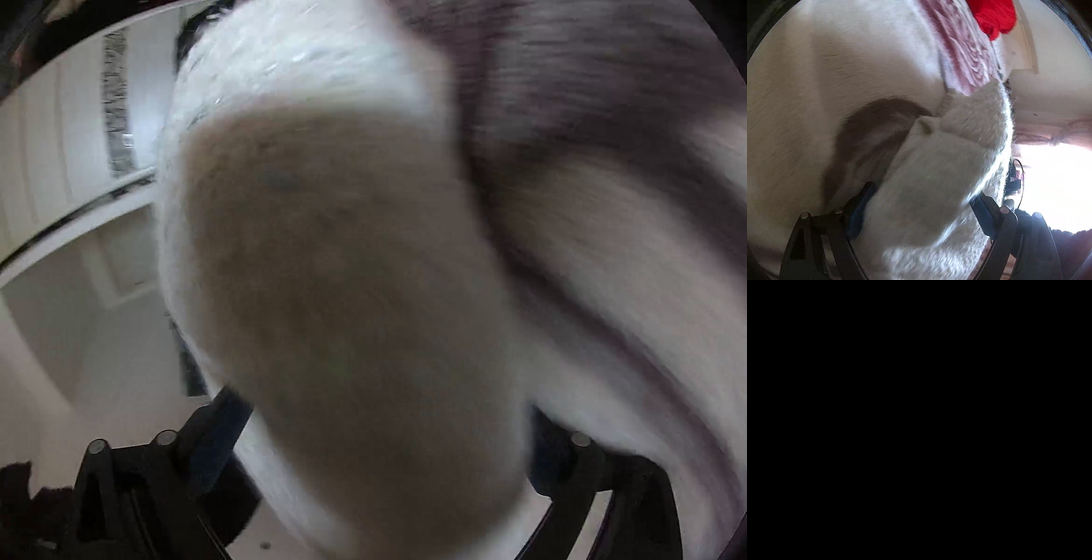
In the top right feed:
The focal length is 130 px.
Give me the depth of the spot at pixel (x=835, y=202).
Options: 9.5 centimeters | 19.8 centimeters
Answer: 9.5 centimeters
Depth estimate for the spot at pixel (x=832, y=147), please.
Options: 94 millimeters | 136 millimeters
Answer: 94 millimeters
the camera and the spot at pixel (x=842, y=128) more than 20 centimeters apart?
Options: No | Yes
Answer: No
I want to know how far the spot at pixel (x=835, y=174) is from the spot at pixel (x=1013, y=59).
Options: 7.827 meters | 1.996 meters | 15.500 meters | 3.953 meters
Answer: 1.996 meters
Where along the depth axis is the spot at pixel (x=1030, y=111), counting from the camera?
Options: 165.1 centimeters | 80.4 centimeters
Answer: 165.1 centimeters
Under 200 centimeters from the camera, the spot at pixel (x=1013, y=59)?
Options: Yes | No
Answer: Yes
